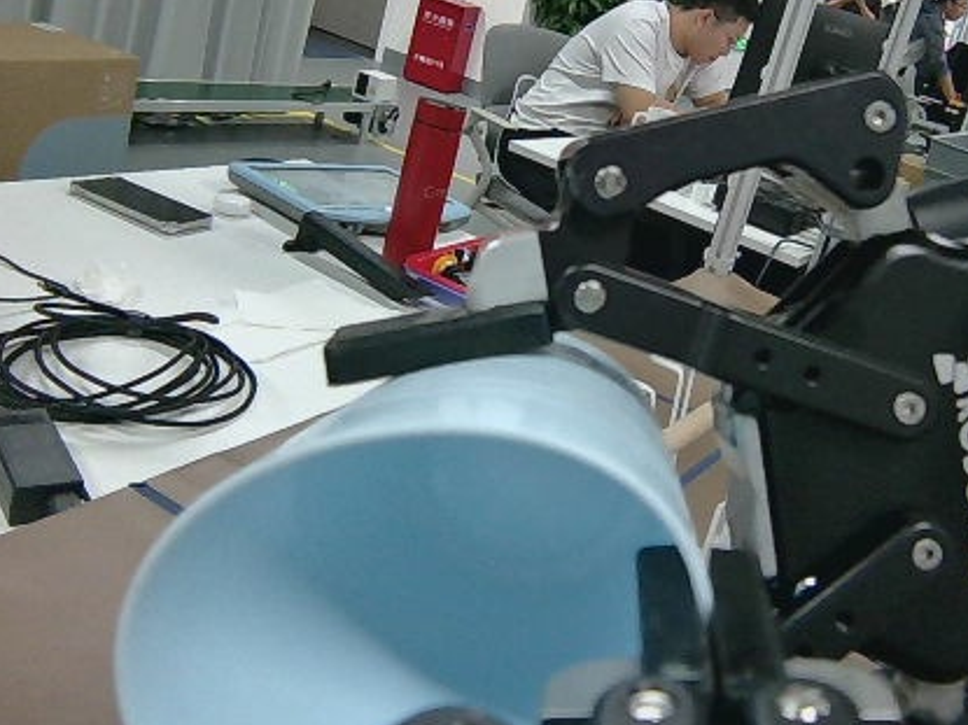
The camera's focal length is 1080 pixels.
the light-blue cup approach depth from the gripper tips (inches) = 1
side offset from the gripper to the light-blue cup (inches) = left 2
